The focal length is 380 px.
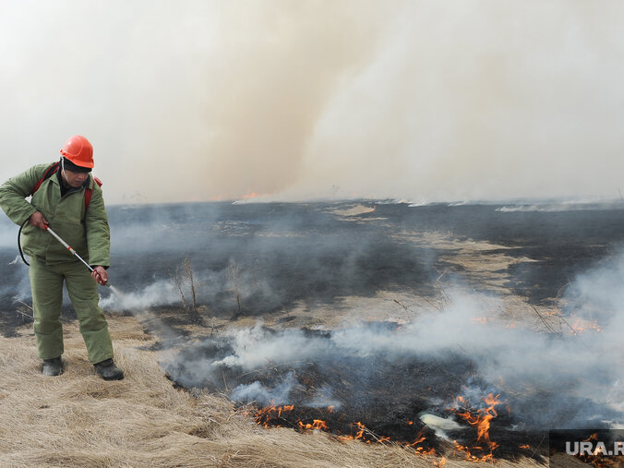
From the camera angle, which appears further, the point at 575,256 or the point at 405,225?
the point at 405,225

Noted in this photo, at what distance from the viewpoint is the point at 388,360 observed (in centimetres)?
515

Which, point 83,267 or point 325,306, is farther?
point 325,306

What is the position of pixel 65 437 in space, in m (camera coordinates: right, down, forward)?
(-2.00, 1.64, 3.04)

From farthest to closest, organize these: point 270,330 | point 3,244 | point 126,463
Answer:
1. point 3,244
2. point 270,330
3. point 126,463

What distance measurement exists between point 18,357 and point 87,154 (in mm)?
2861

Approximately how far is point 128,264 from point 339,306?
1000cm

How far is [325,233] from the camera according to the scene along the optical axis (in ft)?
77.6

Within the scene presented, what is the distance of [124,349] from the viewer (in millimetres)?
5398

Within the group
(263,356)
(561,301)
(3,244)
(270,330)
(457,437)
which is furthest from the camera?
(3,244)

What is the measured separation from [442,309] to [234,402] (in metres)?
4.48

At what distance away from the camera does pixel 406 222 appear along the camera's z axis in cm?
2806

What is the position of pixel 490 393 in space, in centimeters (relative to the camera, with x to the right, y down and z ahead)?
(198, 177, 425)

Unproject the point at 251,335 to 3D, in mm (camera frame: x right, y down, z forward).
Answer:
(-1006, 1690, 6302)

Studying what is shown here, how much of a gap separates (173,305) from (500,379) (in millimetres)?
6644

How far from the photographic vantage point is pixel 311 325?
6.91 m

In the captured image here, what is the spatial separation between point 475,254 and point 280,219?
24729 millimetres

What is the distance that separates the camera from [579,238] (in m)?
17.7

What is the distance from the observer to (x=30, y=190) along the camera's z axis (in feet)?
13.4

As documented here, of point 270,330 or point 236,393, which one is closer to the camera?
point 236,393

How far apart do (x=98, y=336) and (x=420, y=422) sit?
144 inches

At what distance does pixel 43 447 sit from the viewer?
9.47ft

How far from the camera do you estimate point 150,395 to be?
13.4 feet
